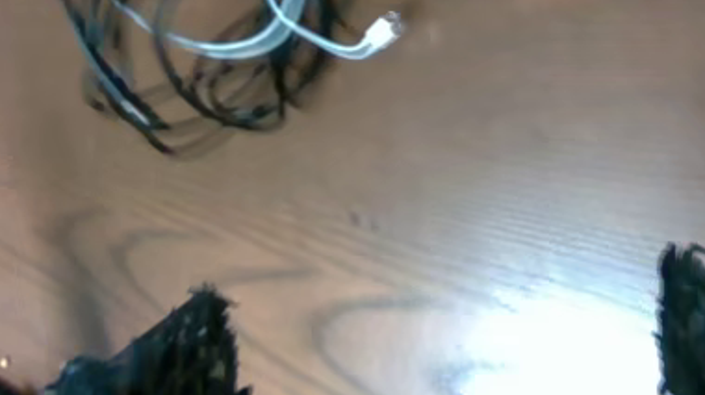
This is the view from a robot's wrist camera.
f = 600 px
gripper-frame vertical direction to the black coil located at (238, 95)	down
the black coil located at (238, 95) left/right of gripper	left
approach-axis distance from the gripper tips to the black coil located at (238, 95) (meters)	0.321
